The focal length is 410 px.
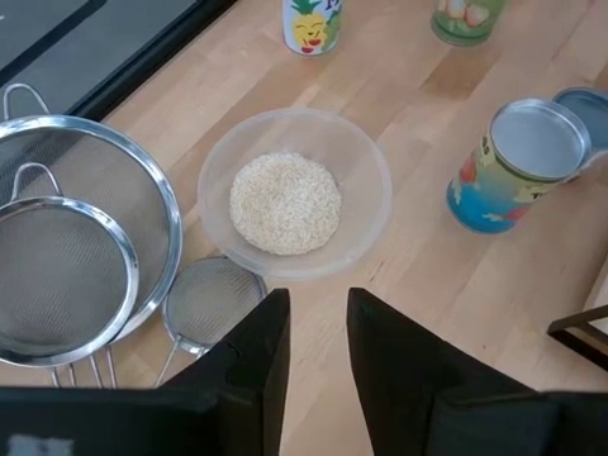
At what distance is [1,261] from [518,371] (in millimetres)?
393

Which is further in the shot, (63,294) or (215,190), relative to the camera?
(215,190)

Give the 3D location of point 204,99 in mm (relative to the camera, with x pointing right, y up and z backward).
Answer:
(-105, 135, -425)

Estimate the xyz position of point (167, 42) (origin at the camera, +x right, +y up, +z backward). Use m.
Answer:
(-0.146, 0.199, -0.431)

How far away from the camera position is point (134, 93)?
16.68 inches

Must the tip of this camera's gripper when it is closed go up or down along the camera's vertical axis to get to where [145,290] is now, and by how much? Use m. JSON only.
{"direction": "down", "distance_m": 0.029}

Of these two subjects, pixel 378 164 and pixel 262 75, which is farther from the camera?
pixel 262 75

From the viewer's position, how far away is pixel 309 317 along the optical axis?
1.113ft

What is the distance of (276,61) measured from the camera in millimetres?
449

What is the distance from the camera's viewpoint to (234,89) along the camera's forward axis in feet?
1.42

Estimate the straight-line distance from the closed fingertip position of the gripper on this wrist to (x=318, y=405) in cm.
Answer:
23.3

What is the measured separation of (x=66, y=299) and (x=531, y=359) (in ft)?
1.19

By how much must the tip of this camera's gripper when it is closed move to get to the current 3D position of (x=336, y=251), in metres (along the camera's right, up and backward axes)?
(0.023, 0.001, -0.234)

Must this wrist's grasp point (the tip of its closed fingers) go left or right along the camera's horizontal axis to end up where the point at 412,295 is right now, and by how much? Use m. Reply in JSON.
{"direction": "right", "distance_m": 0.087}

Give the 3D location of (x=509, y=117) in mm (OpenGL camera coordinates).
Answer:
(150, 81, -309)

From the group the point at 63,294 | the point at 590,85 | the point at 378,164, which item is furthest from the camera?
the point at 590,85

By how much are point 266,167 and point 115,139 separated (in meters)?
0.13

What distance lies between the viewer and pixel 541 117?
0.31m

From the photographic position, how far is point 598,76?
45.1 centimetres

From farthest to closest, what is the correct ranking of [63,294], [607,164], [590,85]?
[590,85], [607,164], [63,294]

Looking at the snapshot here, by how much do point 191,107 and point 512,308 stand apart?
13.97 inches

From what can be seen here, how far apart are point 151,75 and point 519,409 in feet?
1.54

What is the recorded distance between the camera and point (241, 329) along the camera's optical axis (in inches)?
3.08

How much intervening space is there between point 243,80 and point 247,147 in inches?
4.36

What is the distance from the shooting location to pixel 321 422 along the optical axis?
1.009 feet

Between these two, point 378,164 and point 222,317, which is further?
point 378,164

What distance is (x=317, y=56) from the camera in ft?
1.49
